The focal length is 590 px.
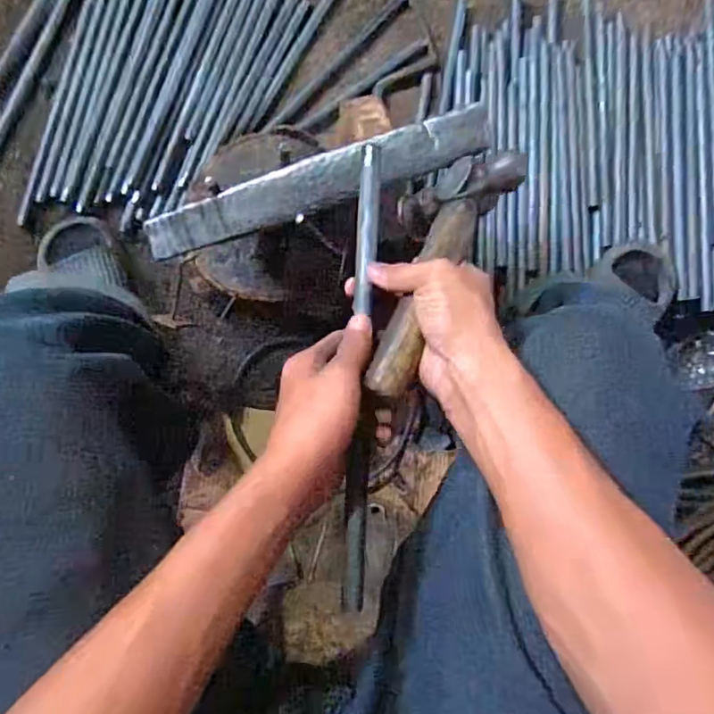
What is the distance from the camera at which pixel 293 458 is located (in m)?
0.353

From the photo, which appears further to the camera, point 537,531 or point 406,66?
point 406,66

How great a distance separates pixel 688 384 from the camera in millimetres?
848

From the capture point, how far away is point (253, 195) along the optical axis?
499 mm

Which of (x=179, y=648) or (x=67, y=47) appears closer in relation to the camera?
(x=179, y=648)

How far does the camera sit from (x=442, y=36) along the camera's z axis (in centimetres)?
85.2

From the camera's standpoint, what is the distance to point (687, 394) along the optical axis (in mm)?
850

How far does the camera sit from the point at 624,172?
2.626 ft

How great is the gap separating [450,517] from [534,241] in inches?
19.65

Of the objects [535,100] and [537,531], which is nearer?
[537,531]

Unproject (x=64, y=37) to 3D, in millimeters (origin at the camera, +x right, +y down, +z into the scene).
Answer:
(-397, -434, 799)

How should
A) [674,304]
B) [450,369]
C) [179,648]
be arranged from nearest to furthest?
[179,648]
[450,369]
[674,304]

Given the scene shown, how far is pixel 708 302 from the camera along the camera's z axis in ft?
2.518

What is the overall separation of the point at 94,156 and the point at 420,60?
0.478 metres

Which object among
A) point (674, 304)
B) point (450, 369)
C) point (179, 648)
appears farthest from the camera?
point (674, 304)

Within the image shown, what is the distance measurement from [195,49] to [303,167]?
0.440m

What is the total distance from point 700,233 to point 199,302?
2.210 feet

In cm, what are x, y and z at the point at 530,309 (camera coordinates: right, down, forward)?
(24.1, -6.6, 81.6)

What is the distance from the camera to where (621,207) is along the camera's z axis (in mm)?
794

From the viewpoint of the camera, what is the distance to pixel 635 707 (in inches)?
10.85

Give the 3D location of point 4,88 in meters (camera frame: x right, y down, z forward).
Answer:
(-0.478, -0.363, 0.797)

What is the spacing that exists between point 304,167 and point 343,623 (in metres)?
0.427

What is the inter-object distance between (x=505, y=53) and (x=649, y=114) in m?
0.217
